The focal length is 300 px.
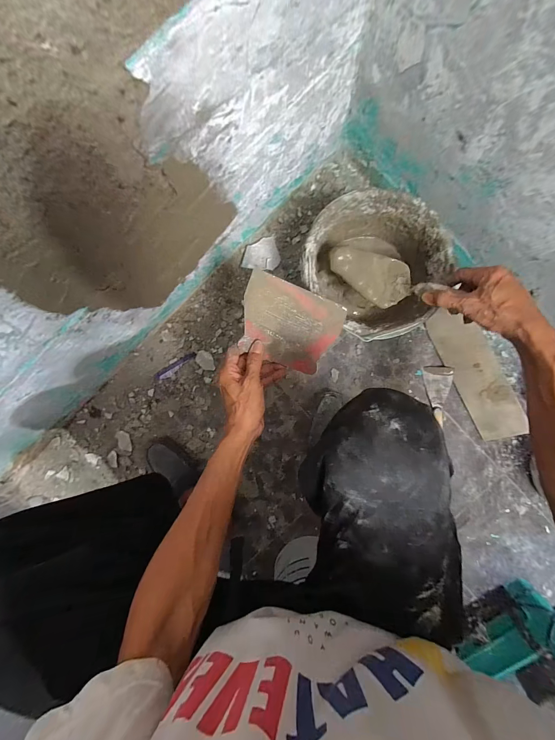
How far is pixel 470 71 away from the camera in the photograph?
1.344 feet

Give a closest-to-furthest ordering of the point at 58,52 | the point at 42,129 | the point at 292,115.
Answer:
the point at 58,52 → the point at 42,129 → the point at 292,115

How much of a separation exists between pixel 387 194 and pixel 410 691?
0.664 meters

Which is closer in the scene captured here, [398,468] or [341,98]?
[398,468]

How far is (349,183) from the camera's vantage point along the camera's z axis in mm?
737

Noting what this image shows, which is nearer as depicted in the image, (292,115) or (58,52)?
(58,52)

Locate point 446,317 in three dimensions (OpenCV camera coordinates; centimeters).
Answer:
(38.9, -12.0, 68.3)

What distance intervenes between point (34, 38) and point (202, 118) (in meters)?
0.190

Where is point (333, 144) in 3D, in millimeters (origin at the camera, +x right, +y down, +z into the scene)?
(128, -517, 680)

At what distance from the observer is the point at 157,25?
10.69 inches

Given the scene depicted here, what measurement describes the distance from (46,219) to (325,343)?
1.321ft

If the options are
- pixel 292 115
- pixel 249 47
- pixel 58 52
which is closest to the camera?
pixel 58 52

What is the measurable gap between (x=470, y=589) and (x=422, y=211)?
0.848m

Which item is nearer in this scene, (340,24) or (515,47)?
(515,47)

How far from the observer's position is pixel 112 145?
32.5 cm

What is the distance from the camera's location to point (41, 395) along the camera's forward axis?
0.589 m

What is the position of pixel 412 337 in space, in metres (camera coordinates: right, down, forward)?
(0.328, -0.080, 0.719)

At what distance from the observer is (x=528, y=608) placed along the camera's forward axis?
63.4 centimetres

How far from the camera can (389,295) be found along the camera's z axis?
0.542 meters

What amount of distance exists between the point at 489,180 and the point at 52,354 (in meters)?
0.800

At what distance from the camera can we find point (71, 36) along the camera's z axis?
23.5 centimetres

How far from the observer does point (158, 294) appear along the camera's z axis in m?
0.629

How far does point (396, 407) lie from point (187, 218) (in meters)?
0.453
